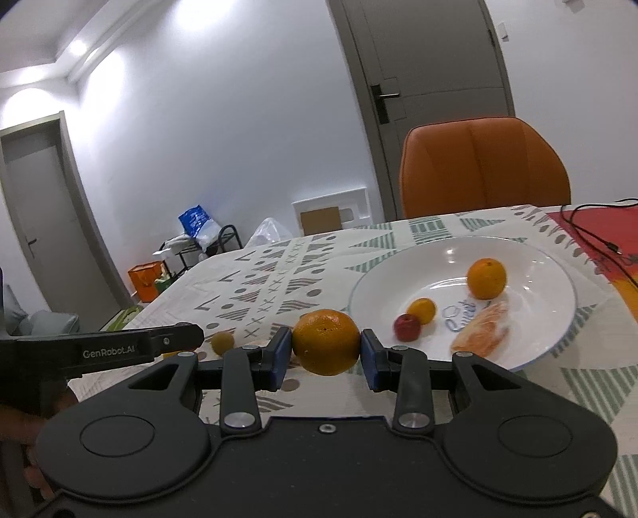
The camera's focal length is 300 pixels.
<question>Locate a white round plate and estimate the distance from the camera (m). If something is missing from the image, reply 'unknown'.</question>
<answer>(558,331), 0.16 metres</answer>
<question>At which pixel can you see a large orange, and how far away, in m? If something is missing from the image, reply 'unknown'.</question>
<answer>(326,343), 0.12 metres</answer>
